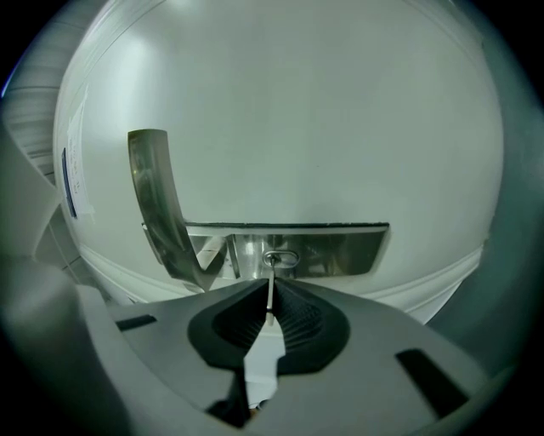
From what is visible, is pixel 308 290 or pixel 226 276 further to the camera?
pixel 226 276

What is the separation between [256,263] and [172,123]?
0.17 m

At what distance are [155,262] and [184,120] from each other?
0.22 m

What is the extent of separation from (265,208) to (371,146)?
0.381ft

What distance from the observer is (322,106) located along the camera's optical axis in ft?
0.28

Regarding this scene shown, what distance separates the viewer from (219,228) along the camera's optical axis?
128 millimetres

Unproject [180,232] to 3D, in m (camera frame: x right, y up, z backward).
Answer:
(-0.078, -0.014, -0.096)

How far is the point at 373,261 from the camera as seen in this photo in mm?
131

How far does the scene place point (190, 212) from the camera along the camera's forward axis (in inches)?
5.02

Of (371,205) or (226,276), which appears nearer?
(371,205)

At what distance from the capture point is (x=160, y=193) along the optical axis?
0.07 meters

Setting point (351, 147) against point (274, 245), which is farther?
point (274, 245)

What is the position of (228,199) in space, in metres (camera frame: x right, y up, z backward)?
(-0.042, 0.016, -0.120)

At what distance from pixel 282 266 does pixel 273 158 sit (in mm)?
114

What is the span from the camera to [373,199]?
0.11 meters

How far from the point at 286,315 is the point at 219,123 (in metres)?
0.17

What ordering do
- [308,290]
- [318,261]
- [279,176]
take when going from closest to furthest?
1. [308,290]
2. [279,176]
3. [318,261]

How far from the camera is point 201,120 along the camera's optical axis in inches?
3.68

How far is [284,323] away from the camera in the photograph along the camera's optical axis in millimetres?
87

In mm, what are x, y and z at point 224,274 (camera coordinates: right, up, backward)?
(-59, -74, -148)

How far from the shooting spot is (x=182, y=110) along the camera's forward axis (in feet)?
0.29

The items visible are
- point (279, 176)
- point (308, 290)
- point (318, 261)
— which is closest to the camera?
point (308, 290)

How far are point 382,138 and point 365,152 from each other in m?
0.02
